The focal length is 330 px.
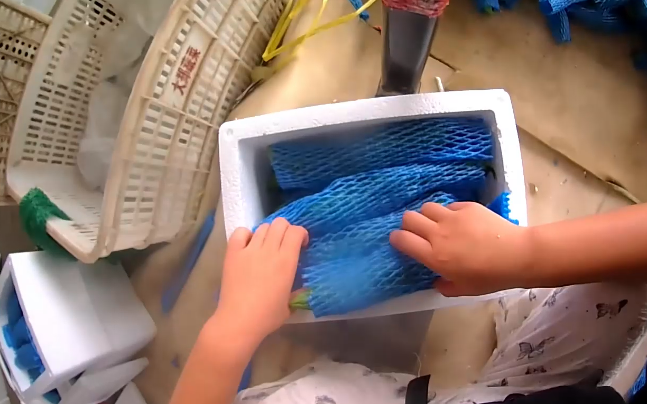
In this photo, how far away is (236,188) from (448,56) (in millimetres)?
463

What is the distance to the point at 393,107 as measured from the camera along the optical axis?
0.330m

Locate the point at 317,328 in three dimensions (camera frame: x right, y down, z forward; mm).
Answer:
(-15, 228, 557)

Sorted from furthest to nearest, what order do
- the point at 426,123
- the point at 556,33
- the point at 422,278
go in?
1. the point at 556,33
2. the point at 426,123
3. the point at 422,278

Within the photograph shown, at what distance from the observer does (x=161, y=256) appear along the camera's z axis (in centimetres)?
61.3

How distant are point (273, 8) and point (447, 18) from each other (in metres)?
0.348

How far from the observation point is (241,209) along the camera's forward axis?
1.174ft

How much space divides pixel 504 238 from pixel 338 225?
0.176m

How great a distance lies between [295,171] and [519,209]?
25.8 centimetres

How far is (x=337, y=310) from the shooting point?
0.304 meters

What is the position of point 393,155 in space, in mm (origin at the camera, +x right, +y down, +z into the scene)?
(77, -51, 349)

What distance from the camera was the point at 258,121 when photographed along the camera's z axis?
35.1cm

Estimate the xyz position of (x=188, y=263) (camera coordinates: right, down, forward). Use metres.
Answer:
(-0.262, 0.114, 0.579)

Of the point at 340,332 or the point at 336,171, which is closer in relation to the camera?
the point at 336,171

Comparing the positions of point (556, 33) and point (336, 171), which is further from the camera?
point (556, 33)

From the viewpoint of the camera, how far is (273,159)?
0.391 meters

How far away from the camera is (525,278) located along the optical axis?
23.0cm

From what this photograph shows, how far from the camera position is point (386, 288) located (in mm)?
308

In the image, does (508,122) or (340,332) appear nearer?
(508,122)

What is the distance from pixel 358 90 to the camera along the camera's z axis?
0.598m

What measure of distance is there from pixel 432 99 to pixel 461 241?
0.158 m

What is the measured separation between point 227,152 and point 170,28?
0.642 ft

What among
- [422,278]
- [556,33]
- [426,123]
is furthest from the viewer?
[556,33]
